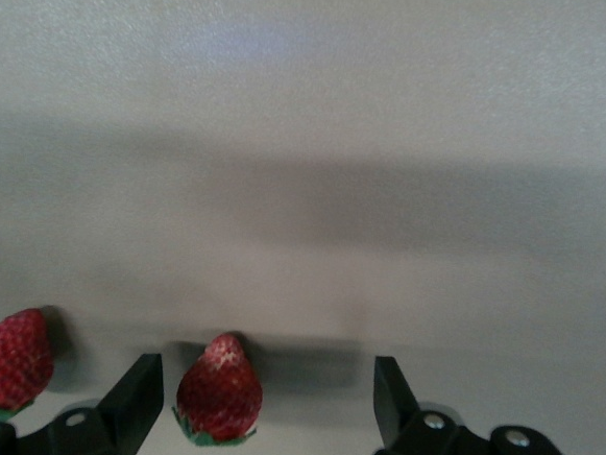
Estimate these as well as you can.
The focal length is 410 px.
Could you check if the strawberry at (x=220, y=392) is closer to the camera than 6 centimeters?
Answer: No
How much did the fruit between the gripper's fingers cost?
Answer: I can't tell its price from the photo.
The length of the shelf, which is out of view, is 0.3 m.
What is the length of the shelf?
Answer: 0.3 m
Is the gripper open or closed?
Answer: It is open.
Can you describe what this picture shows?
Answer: Two black gripper fingers are at the bottom of a plain, pale surface, with one red strawberry between them and another partly in view at the left edge.
